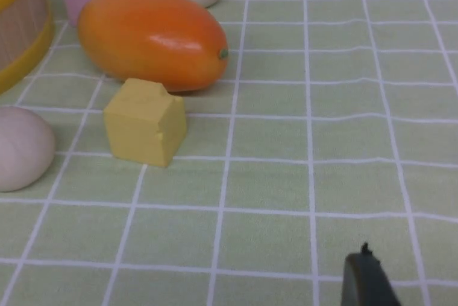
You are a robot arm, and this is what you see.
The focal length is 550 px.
Question: When you look at this photo, can you tell me which of the two, the off-white bun near (x=5, y=147) or the bench near (x=354, y=115), is positioned farther away from the camera that took it?
Answer: bench

Question: is the yellow cube near (x=145, y=122) thinner than 0.1 metres across
Answer yes or no.
Answer: yes

Question: Report the depth value at the orange mango near (x=153, y=40). Use meters.
Answer: 0.338

